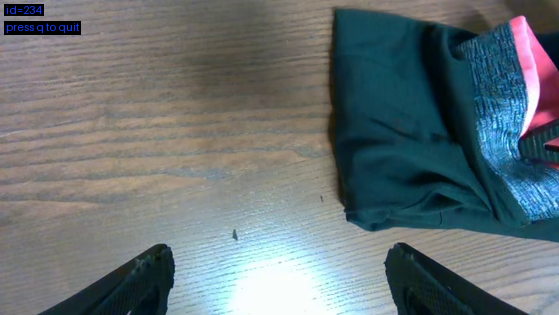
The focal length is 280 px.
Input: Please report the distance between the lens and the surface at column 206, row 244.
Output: 23.7 cm.
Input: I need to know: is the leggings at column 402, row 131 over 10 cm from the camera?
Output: Yes.
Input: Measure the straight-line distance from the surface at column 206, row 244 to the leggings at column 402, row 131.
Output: 19.7 cm.
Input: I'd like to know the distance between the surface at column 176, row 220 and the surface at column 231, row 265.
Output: 6.0 cm.
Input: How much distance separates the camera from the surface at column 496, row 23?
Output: 28.4 cm.
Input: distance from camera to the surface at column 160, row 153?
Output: 23.6 cm.
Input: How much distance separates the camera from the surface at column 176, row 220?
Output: 23.5 cm.
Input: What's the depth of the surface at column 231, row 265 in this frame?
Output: 23.9 cm.
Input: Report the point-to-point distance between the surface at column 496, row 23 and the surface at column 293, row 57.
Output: 21.4 cm.
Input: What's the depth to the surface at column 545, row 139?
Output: 21.7 cm.
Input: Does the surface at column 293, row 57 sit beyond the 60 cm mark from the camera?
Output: No.
